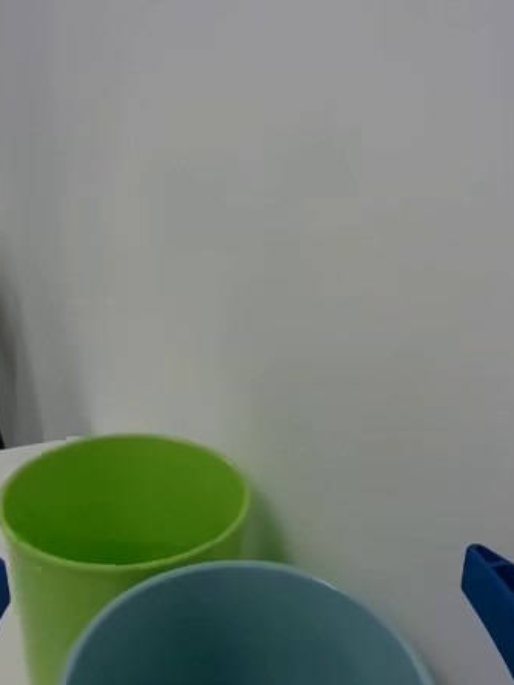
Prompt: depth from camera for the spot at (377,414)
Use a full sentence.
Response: The range from the camera to the spot at (377,414) is 32.0 centimetres.

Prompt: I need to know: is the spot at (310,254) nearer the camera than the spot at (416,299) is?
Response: No.

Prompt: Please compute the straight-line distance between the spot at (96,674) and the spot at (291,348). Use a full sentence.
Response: The vector from the spot at (96,674) to the spot at (291,348) has a length of 21.8 centimetres.

